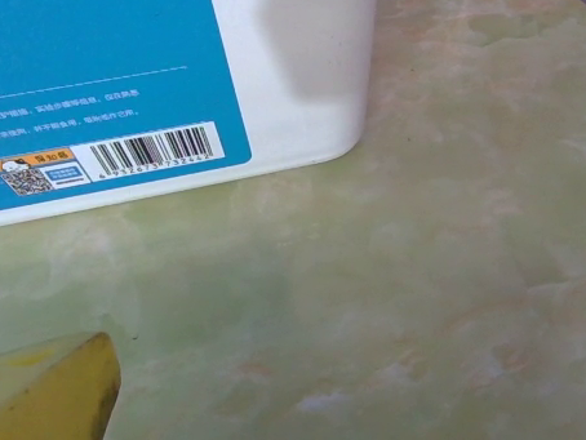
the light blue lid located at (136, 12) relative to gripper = 6.2 cm left, then 5.0 cm up, then 7.0 cm forward
